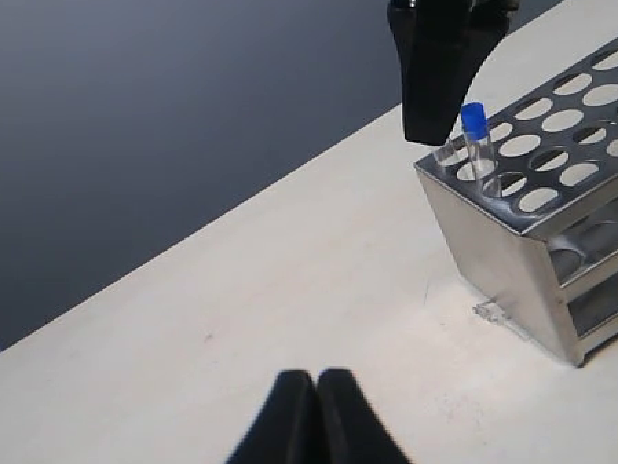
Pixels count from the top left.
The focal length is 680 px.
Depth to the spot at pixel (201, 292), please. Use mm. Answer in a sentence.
The camera is separated from the spot at pixel (201, 292) by 595 mm.

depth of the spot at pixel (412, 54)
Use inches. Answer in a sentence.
The spot at pixel (412, 54) sits 12.2 in from the camera.

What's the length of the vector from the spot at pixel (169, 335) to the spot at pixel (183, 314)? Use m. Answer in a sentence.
The vector from the spot at pixel (169, 335) to the spot at pixel (183, 314) has a length of 0.024 m.

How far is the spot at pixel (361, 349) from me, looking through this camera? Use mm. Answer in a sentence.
In this image, the depth of the spot at pixel (361, 349) is roughly 436 mm.

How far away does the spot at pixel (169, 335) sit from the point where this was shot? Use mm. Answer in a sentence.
The distance between the lens and the spot at pixel (169, 335) is 564 mm.

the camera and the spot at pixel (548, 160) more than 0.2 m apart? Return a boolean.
True

